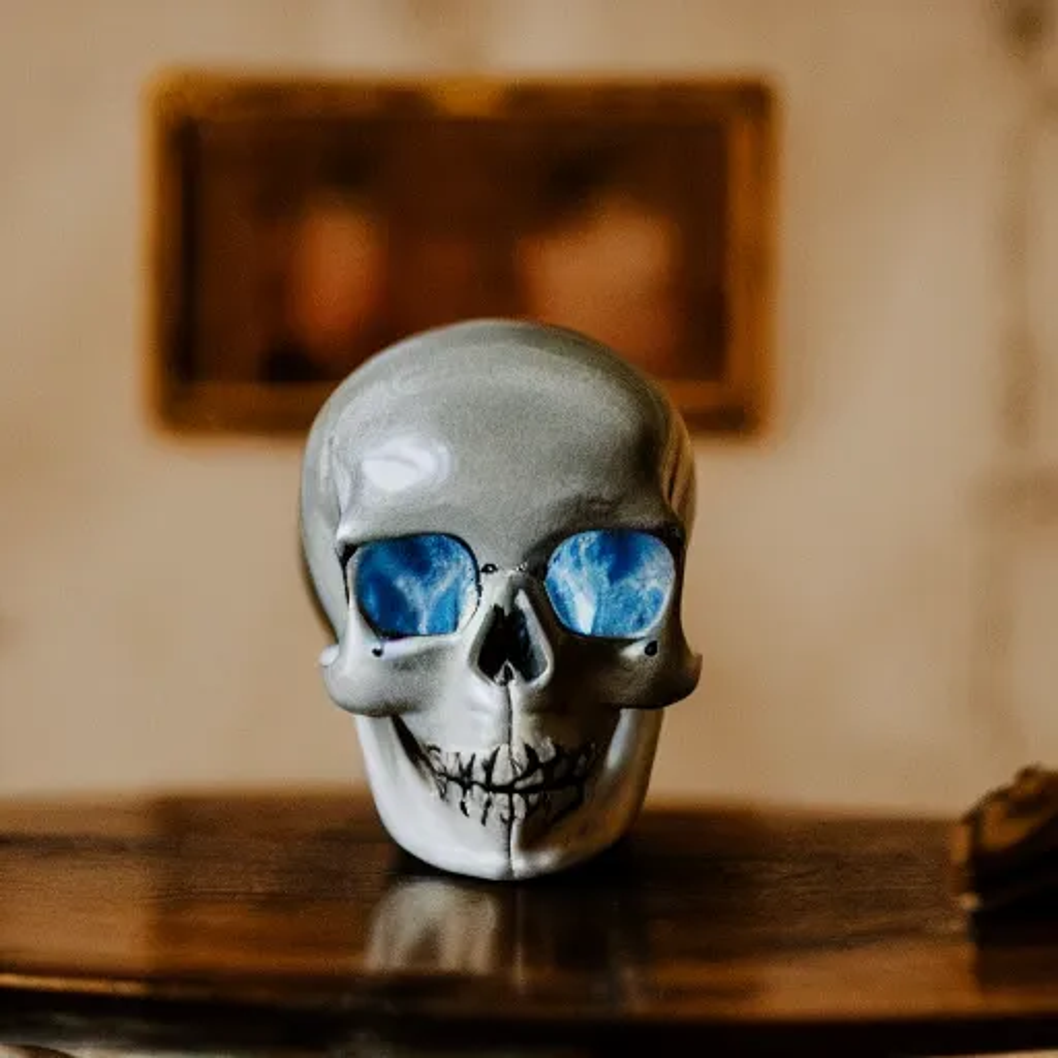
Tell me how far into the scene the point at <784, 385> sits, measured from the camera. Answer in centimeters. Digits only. 127.1
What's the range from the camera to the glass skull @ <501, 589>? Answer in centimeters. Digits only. 73.3
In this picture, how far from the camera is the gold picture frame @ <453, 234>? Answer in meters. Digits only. 1.281
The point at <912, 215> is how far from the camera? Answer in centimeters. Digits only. 127.0
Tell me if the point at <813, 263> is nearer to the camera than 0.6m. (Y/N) N
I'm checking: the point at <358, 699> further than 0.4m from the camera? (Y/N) Y
